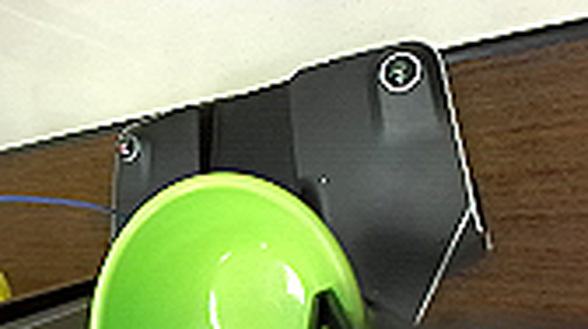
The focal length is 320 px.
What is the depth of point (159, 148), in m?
0.634
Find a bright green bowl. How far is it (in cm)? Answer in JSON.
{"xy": [229, 264], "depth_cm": 18.9}
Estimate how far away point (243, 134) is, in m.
0.599
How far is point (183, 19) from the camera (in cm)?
94.0
